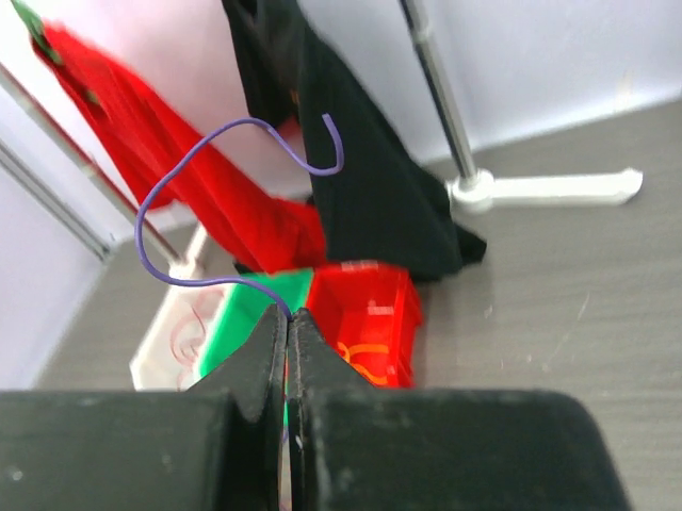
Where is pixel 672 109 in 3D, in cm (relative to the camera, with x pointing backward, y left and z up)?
(-64.3, -42.9, 19.0)

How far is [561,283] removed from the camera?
0.53 m

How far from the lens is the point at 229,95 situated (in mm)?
748

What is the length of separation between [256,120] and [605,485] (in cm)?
75.6

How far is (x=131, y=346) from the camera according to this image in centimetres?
74.1

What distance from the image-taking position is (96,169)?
25.04 inches

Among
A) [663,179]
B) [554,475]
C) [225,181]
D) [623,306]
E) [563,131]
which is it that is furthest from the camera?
[563,131]

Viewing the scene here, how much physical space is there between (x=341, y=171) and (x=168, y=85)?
52.4cm

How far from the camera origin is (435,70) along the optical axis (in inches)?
20.30

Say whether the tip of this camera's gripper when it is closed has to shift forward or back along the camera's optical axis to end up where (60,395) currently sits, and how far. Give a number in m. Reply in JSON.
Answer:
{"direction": "back", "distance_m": 0.116}

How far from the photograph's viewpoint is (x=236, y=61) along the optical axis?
685mm

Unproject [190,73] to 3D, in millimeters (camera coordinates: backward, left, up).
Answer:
(-727, 245, 294)

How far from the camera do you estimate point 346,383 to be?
84mm

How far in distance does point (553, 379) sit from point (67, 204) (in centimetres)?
98.8

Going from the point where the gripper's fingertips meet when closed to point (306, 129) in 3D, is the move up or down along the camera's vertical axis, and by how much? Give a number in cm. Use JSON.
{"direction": "up", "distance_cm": 11.4}

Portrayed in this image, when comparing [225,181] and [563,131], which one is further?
[563,131]

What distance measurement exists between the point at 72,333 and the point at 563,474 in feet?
3.18

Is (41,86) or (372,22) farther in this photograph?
(41,86)

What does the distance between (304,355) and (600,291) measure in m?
0.49

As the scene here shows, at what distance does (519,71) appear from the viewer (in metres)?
0.68

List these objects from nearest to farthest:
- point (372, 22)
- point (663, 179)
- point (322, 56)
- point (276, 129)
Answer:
point (322, 56)
point (663, 179)
point (372, 22)
point (276, 129)

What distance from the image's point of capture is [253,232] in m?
0.49

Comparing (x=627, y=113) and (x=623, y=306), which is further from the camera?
(x=627, y=113)

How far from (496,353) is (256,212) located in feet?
0.96

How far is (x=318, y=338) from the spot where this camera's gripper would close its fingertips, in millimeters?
38

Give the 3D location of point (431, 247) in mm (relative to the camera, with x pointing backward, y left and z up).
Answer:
(-412, -77, 7)

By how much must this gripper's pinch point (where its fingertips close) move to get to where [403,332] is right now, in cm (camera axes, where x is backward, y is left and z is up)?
(-34.3, -8.2, -6.1)
